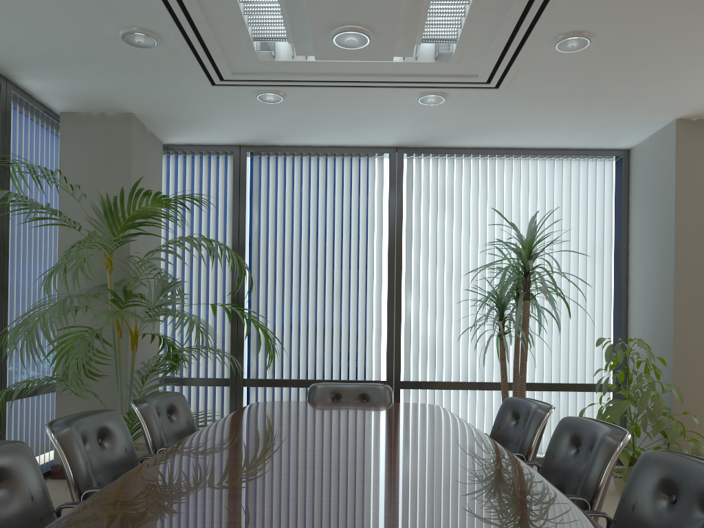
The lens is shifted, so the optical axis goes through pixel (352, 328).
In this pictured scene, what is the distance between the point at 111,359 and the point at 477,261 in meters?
3.45

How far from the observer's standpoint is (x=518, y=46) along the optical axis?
3.75 meters

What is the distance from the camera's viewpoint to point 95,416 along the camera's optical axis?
283 centimetres

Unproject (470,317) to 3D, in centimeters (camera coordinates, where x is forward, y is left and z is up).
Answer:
(597, -117, 10)

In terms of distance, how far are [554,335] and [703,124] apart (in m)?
2.20

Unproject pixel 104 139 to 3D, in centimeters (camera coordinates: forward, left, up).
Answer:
(503, 206, 156)

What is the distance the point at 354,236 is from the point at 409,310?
91cm

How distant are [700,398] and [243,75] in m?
4.37

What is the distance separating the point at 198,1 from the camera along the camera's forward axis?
331 cm

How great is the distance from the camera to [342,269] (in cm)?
601

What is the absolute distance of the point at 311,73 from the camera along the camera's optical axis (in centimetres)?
420

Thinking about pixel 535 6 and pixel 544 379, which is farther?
pixel 544 379

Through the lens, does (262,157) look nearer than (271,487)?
No

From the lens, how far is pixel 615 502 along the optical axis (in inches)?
178

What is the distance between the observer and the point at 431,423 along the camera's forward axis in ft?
11.1

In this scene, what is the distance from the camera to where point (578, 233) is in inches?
233

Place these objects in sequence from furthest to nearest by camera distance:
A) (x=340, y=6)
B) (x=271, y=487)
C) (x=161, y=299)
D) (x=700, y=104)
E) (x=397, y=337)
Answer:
(x=397, y=337) > (x=700, y=104) > (x=161, y=299) > (x=340, y=6) > (x=271, y=487)

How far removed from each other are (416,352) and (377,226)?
1299 millimetres

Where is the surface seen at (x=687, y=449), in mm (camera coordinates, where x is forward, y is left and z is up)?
(4596, -2541, -921)

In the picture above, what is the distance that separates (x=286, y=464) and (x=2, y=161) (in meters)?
3.47

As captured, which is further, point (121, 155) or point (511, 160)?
point (511, 160)

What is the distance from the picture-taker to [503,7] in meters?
3.32

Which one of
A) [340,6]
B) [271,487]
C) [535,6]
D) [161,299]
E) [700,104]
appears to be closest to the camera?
[271,487]
